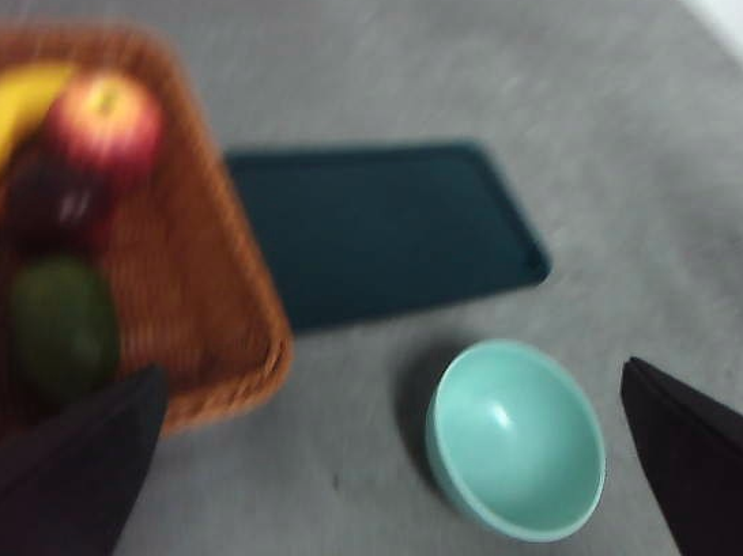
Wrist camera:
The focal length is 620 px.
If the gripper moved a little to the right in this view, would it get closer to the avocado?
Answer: No.
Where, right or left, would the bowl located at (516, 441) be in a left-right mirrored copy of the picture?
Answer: Left.
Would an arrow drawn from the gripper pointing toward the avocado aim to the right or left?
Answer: Left.
